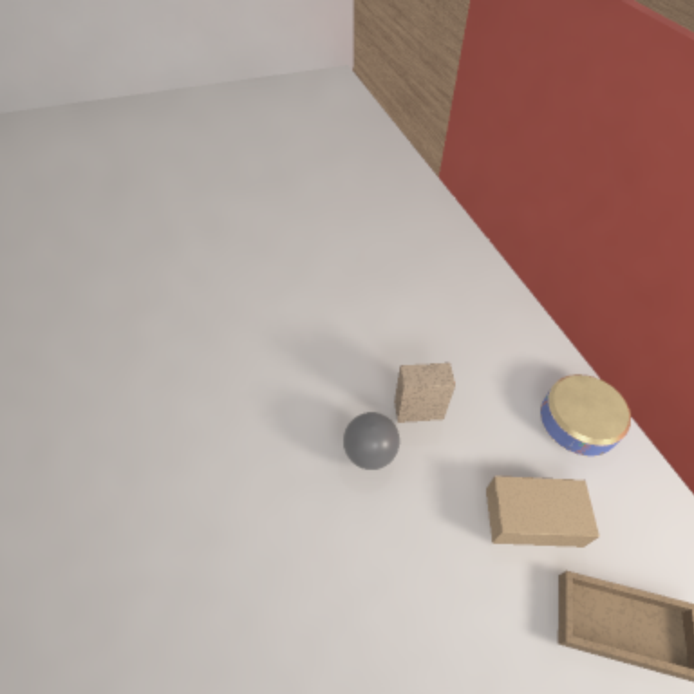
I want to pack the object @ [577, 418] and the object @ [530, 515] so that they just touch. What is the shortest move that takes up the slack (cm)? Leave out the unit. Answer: 4
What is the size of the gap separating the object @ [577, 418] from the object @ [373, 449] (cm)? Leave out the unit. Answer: 16
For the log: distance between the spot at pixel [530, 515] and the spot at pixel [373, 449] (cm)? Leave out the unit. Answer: 15
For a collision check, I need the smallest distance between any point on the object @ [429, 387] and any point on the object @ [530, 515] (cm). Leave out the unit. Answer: 8
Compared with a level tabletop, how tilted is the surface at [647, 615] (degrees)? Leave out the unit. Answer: 1
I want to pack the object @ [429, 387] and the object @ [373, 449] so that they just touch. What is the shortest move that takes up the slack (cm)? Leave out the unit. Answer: 2
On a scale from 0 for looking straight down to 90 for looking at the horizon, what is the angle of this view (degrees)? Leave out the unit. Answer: 37
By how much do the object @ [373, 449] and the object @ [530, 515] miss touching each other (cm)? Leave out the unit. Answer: 9
